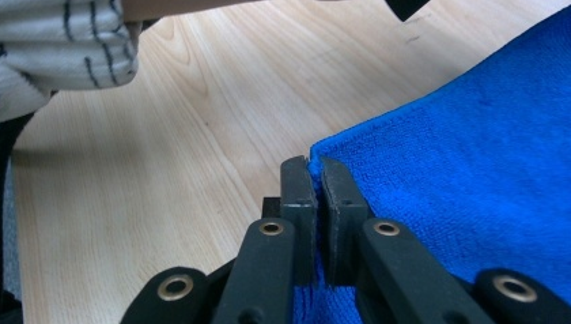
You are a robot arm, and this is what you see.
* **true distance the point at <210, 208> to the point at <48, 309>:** 8.6 centimetres
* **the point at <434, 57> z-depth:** 23.1 centimetres
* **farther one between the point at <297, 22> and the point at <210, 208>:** the point at <297, 22>
